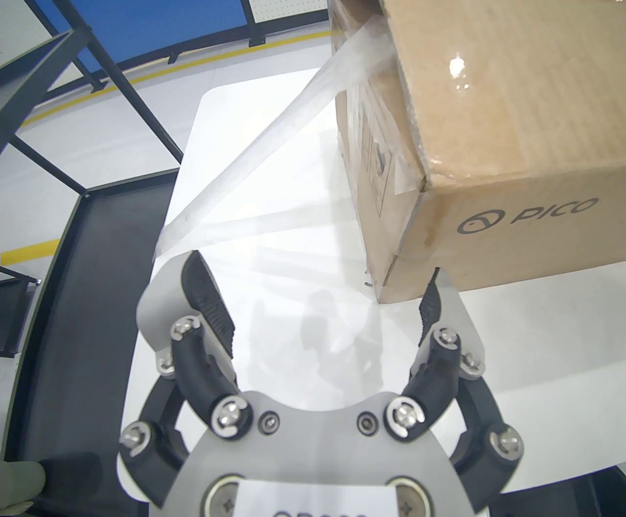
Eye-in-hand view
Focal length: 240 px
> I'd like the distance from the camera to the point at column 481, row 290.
About 8.6 in.
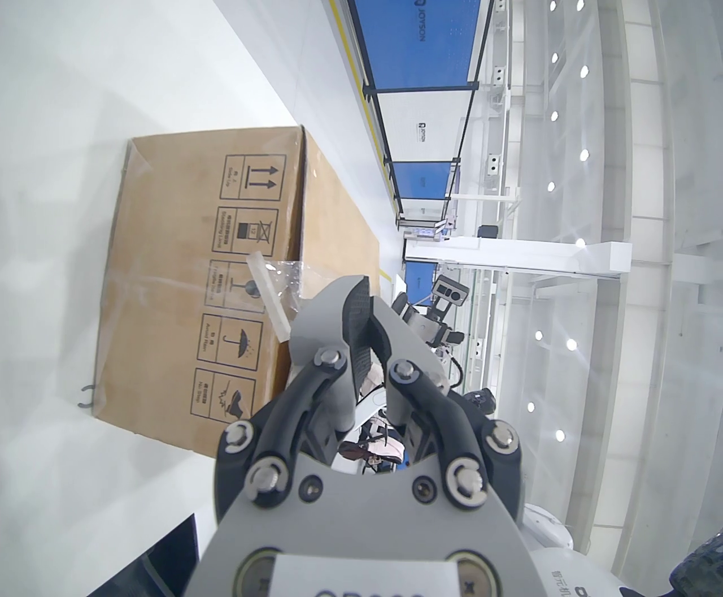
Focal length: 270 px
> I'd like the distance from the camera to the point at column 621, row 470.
About 179.6 in.
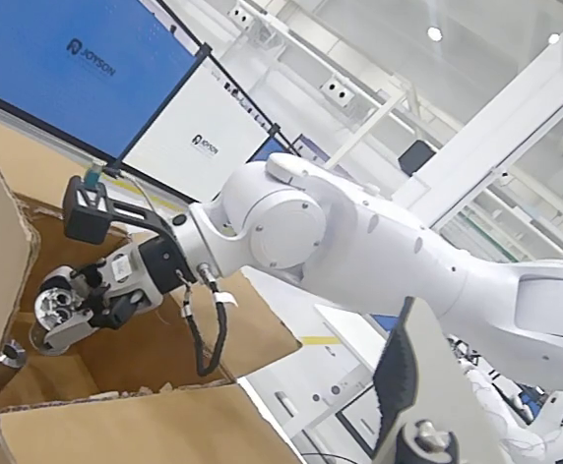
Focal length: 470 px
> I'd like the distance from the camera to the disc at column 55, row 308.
About 16.6 in.
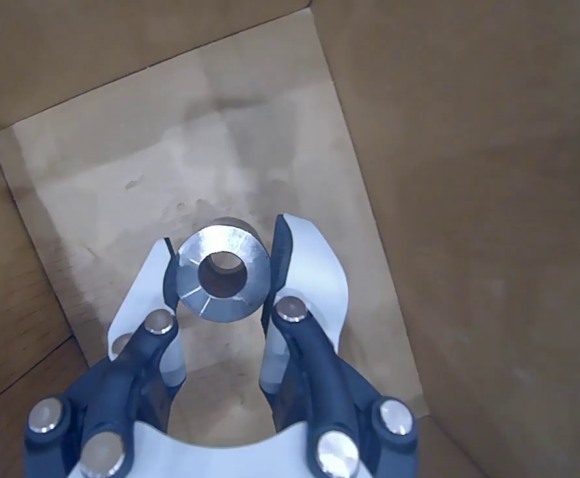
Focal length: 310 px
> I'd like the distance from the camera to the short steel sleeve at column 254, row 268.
About 4.4 in.
